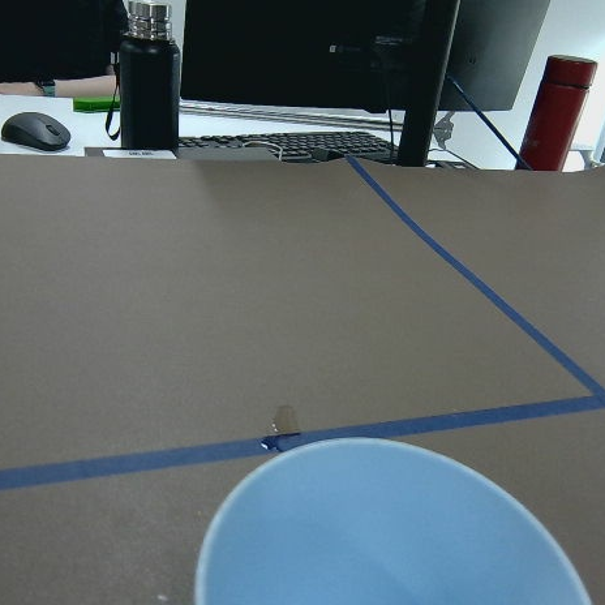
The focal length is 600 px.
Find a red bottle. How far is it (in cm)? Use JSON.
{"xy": [556, 108], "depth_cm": 77.6}
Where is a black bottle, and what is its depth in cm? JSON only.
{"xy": [149, 76], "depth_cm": 68.9}
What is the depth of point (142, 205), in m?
0.47
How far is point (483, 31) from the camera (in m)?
0.80
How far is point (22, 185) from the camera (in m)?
0.48
